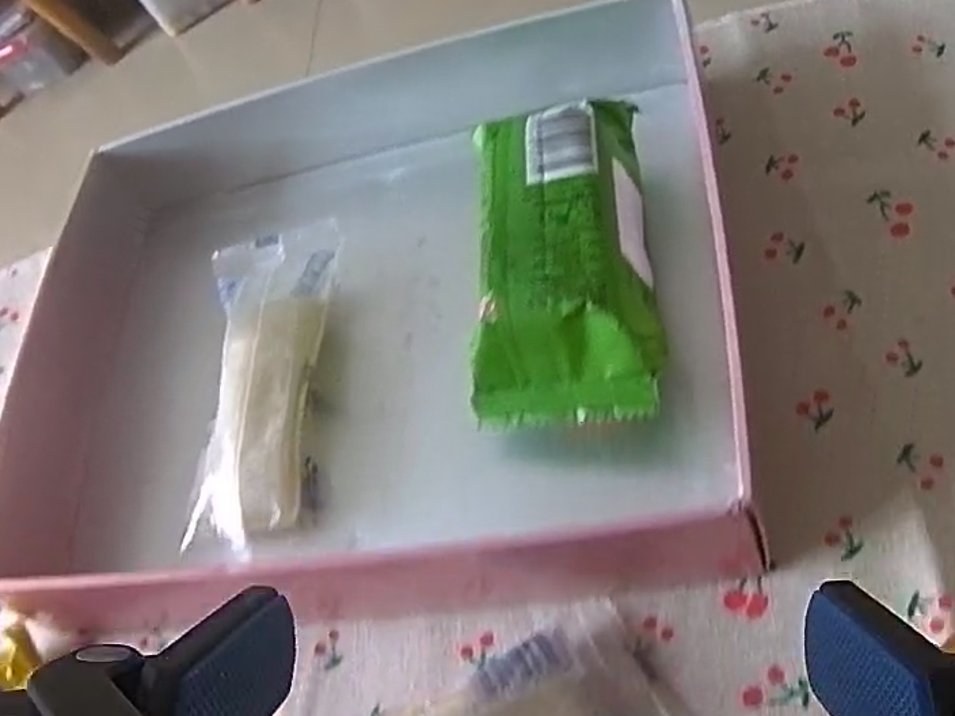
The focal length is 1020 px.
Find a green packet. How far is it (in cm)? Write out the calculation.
Position in the image: (574, 343)
Edge pixels: (482, 263), (649, 263)
Apparent size = 649 − 482 = 167 px
Actual size ≈ 4.6 cm
Depth = focal length × actual size ÷ apparent size = 1020 × 4.6 ÷ 167 = 28.1 cm
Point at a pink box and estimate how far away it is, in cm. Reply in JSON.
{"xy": [438, 509], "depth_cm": 29.7}
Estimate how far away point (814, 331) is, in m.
0.290
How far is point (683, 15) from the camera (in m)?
0.314
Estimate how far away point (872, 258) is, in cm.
29.5
